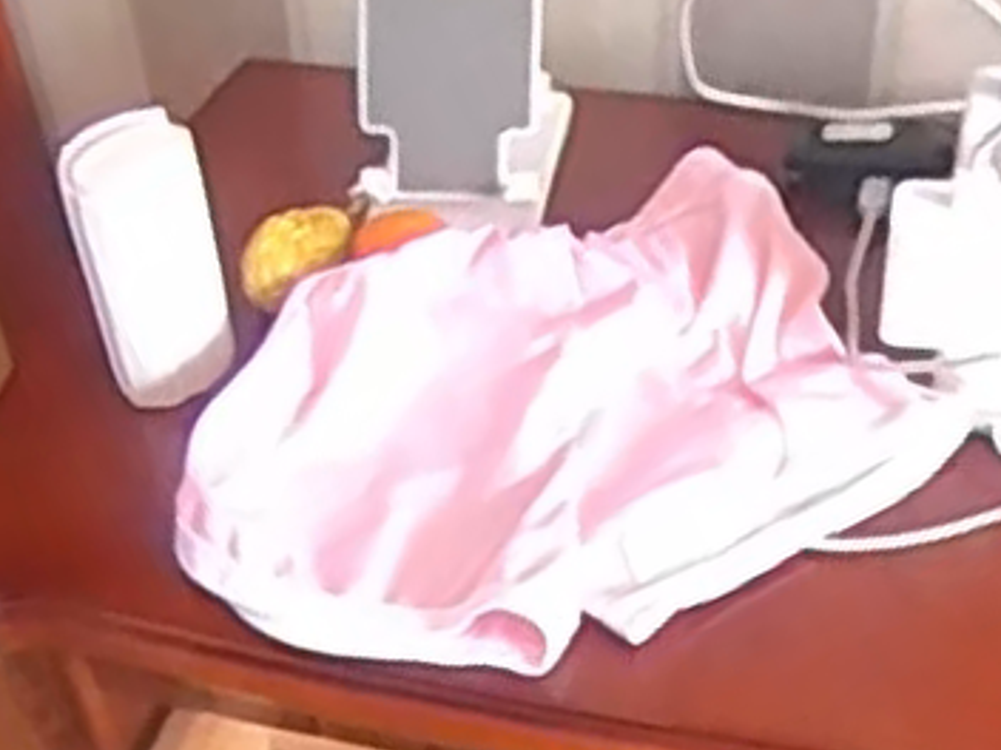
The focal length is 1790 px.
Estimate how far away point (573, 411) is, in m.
0.666
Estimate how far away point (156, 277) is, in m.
0.692
